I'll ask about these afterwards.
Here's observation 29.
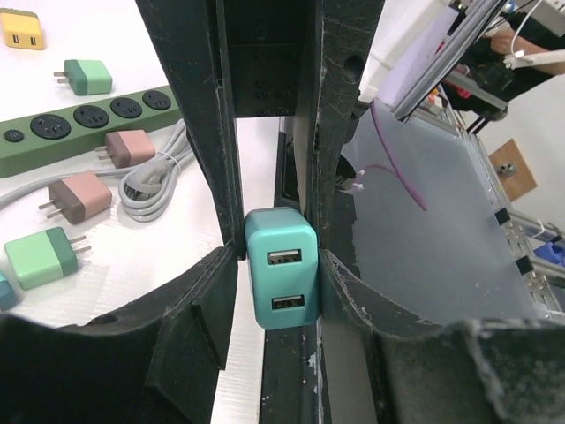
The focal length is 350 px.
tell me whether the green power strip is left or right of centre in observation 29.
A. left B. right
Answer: A. left
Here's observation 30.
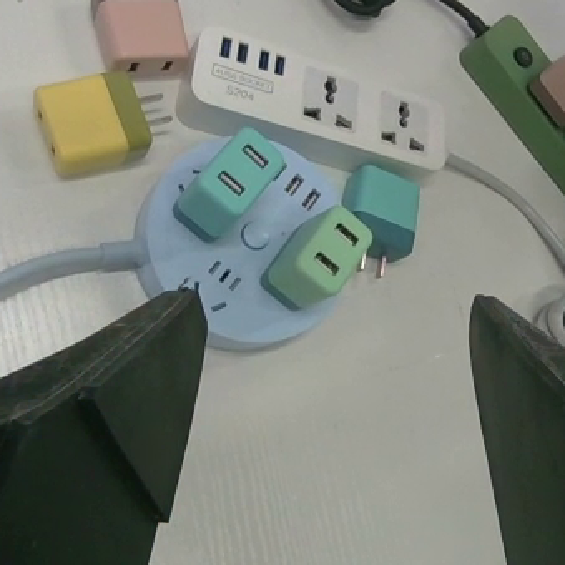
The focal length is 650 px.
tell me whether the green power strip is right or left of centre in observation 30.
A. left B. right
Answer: B. right
